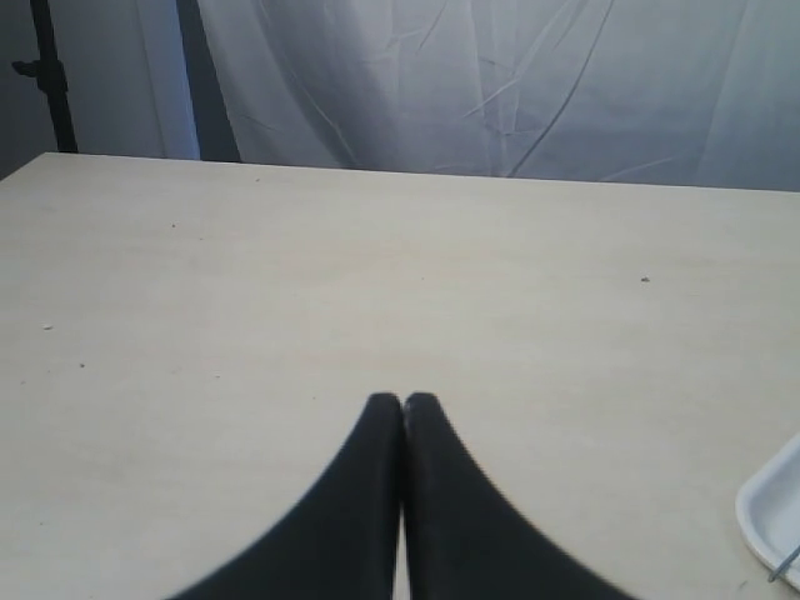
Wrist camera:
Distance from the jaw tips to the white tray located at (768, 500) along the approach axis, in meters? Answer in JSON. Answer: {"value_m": 0.158}
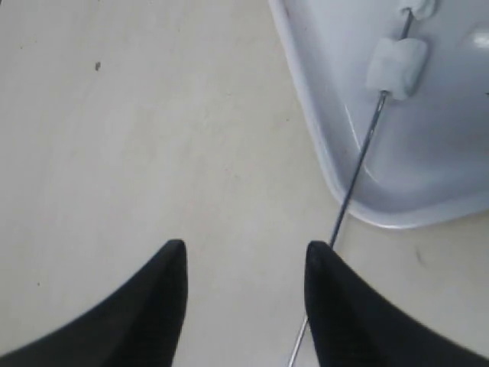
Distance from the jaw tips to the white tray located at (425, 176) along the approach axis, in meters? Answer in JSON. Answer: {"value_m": 0.051}
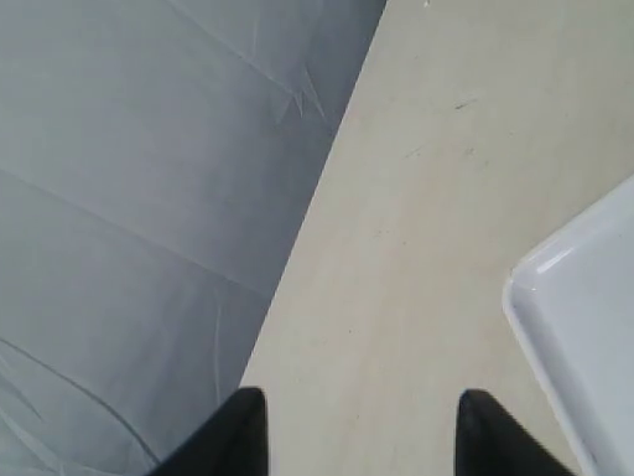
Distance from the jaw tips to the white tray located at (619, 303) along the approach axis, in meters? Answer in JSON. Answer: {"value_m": 0.225}
